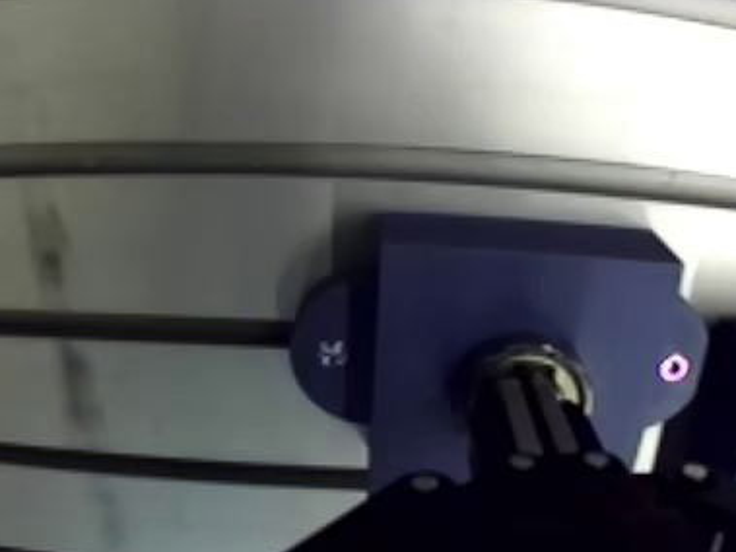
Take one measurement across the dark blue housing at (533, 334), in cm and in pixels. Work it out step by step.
Actual size: about 11.3 cm
Edges: (290, 361), (699, 317)
Size in pixels = sqrt((699 - 290)^2 + (361 - 317)^2) = 411 px
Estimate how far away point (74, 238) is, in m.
0.19
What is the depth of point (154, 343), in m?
0.21
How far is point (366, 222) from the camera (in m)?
0.19
